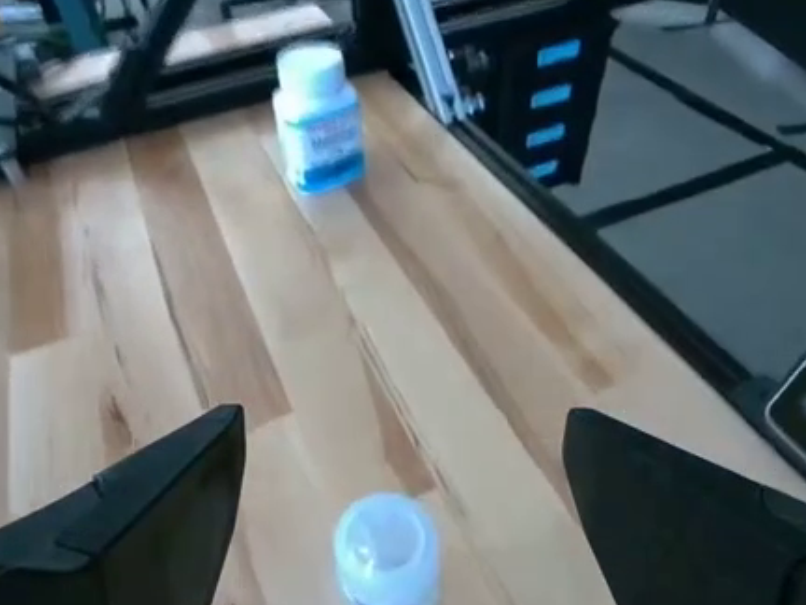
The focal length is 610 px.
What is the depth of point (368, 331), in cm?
32.1
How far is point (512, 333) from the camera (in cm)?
31.1
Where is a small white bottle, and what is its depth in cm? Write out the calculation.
Pixel: (314, 101)
Opposite edges: (306, 44), (330, 188)
Size in the image = sqrt((330 - 306)^2 + (188 - 44)^2) = 146 px
Real size ≈ 8.8 cm
Distance = focal length * real size / size in the image = 610 * 8.8 / 146 = 36.8 cm
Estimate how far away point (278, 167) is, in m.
0.435
